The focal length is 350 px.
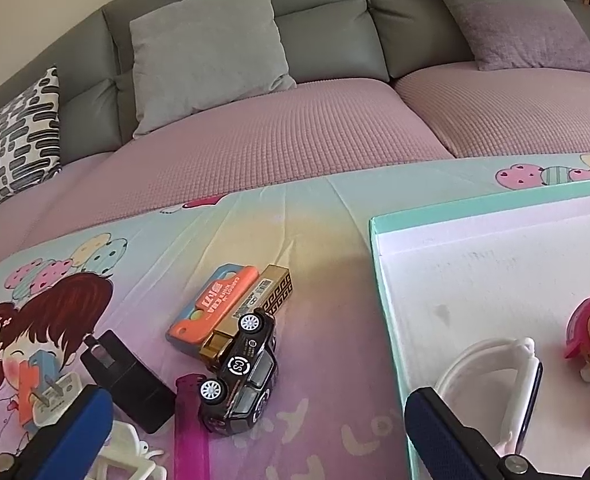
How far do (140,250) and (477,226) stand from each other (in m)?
0.299

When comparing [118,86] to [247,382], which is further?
[118,86]

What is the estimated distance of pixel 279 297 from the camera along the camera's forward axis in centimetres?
22.6

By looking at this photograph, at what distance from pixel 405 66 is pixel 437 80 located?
0.182 metres

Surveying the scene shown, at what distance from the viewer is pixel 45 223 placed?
539mm

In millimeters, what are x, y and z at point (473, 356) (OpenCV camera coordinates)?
(81, 48, 136)

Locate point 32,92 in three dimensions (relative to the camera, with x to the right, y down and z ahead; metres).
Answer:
(-0.817, -0.515, 0.836)

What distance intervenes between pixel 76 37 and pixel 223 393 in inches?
51.44

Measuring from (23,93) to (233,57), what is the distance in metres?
0.775

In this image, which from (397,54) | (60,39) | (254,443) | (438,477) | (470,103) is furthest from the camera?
(60,39)

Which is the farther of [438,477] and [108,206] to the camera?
[108,206]

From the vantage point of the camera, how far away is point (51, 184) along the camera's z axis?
811 mm

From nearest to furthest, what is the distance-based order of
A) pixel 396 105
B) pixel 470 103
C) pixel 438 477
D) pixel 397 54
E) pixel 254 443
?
pixel 438 477 < pixel 254 443 < pixel 470 103 < pixel 396 105 < pixel 397 54

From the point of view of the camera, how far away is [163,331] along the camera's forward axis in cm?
23.2

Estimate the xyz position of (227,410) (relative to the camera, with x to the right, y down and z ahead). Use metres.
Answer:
(-0.031, 0.079, 0.150)

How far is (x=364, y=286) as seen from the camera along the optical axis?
0.224 meters

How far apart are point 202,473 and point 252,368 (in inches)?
2.40

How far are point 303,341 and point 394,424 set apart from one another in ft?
0.246

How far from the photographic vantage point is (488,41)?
599 mm

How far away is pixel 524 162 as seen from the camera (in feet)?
0.979

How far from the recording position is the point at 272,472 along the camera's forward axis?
14.1 centimetres

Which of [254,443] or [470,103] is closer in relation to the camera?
[254,443]

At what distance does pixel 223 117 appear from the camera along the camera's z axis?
0.653 metres
